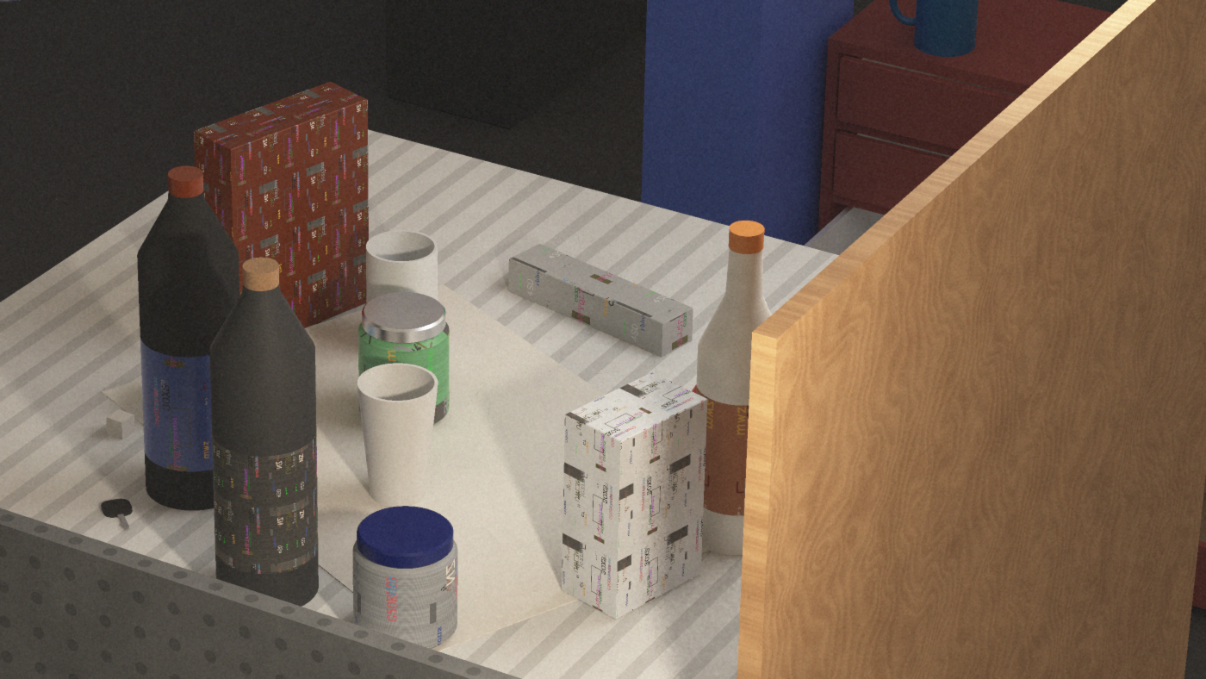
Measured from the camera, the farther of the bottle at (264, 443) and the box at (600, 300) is the box.
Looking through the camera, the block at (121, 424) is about 371 centimetres away.
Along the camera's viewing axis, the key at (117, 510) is 360 centimetres out.
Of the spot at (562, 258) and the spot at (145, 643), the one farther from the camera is the spot at (562, 258).
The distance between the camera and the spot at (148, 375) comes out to 356 centimetres.
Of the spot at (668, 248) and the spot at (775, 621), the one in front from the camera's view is the spot at (775, 621).
